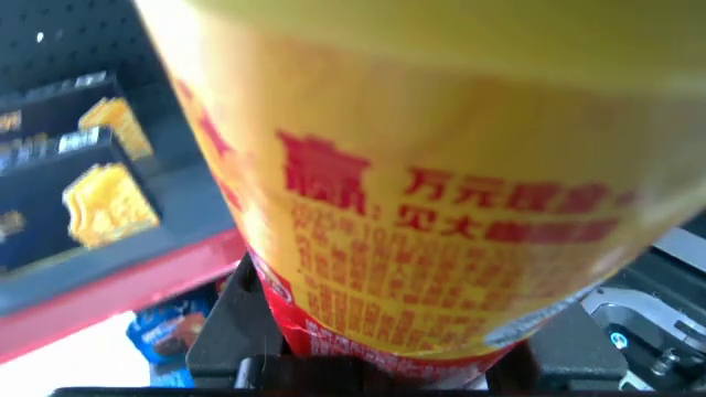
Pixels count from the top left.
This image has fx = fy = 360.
What's the depth of the spot at (226, 261) in this frame?
33.6 cm
Which is closer: the spot at (164, 204), the spot at (63, 205)?
the spot at (63, 205)
Guess how far the spot at (109, 259) is from the lens.
31.9 cm
I'm wondering how far the spot at (75, 265) is from the spot at (226, 261).
13.0 cm
From this vantage point, how far off is the spot at (75, 265)?
31.5 cm
How far from the camera would you say the spot at (129, 139) is?
40.1 cm
